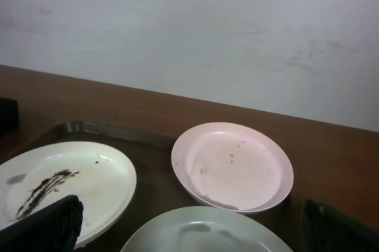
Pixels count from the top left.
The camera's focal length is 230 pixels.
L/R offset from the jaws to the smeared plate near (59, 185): left: 18.1 cm
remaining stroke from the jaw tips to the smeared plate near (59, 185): 17.6 cm
